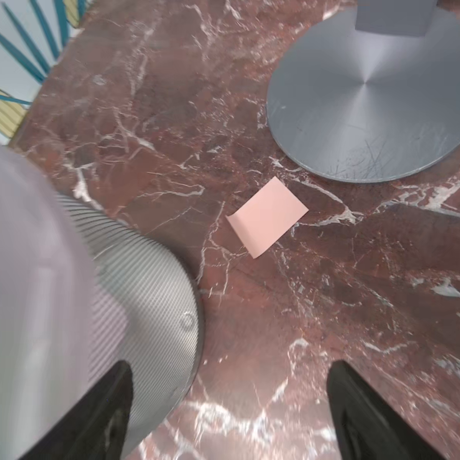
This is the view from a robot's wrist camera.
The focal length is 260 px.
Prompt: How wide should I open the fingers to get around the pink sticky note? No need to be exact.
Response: About 69 mm

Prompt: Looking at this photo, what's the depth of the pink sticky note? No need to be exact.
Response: About 267 mm

